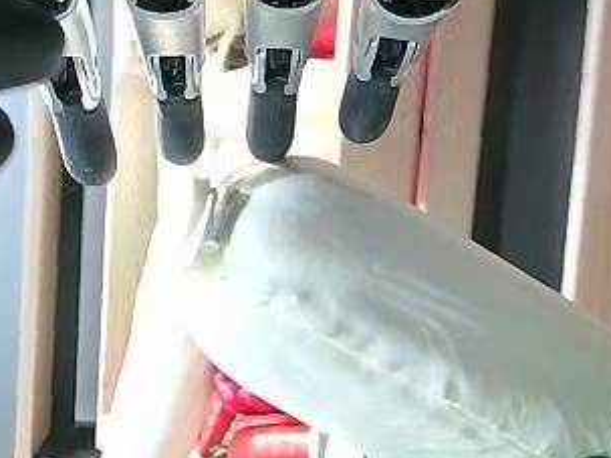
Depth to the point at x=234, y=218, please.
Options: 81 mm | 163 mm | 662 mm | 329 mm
163 mm
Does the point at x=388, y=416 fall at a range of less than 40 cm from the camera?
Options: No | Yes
Yes
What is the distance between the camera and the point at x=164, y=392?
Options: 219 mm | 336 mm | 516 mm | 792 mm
516 mm
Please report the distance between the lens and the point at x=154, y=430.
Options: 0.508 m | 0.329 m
0.508 m
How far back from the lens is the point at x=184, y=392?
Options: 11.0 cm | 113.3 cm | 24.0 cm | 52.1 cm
52.1 cm
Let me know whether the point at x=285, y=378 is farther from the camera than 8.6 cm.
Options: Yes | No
Yes
